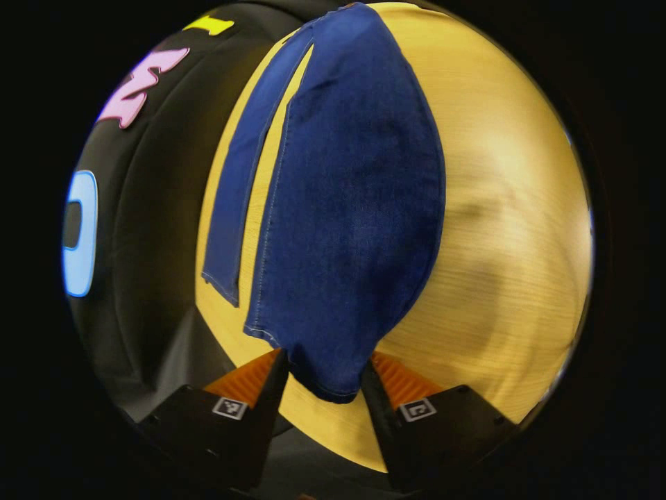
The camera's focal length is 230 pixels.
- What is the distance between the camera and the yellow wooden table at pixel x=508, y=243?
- about 8.8 cm
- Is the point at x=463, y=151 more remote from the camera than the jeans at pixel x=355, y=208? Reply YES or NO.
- NO
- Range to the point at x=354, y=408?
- about 14.9 cm
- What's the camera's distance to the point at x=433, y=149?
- about 11.1 cm
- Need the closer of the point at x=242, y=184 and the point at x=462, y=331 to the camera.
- the point at x=462, y=331
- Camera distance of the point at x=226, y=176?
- about 35.9 cm
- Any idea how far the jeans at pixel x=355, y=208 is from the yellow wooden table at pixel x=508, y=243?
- about 10.2 cm
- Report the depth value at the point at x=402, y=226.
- about 12.7 cm
